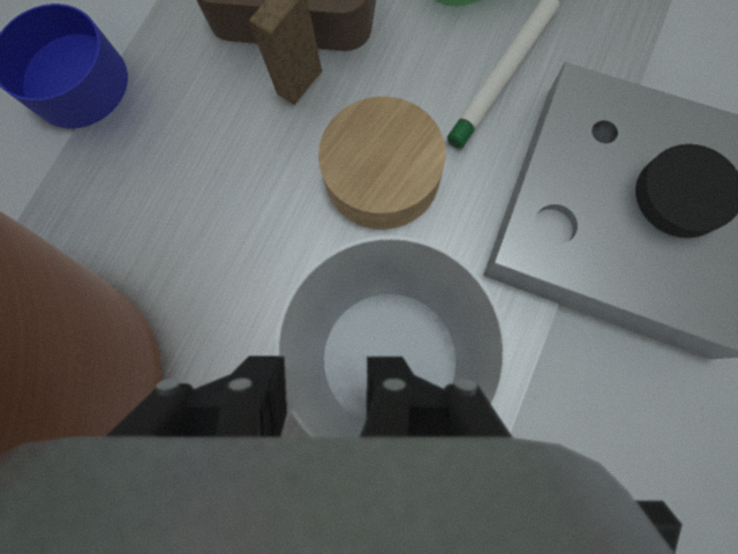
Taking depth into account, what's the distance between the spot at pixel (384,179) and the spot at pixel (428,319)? 64 mm.
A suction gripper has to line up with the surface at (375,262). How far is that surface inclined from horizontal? 87°.
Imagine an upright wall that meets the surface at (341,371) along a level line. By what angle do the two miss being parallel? 90°.
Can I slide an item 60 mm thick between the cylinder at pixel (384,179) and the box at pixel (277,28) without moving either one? No.
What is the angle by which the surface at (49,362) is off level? 84°.
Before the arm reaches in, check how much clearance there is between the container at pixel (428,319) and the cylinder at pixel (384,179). 31 mm.
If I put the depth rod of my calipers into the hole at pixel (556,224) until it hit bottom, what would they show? 6 mm.
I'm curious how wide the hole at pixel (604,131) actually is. 11 mm.
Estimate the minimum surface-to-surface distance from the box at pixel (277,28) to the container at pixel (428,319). 105 mm.
